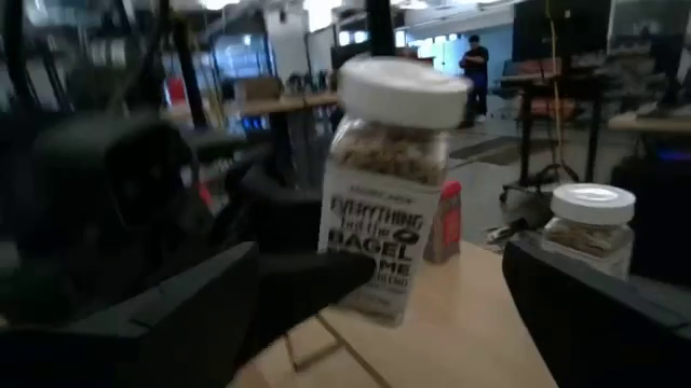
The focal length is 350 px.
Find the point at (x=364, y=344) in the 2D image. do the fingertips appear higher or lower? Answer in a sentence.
The fingertips are higher in the 2D image.
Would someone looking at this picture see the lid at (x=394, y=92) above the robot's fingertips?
Yes.
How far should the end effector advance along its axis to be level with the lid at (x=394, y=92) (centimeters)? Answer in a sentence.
Measured along the approach axis, the fingertips are short of the lid at (x=394, y=92) by 2.2 cm.
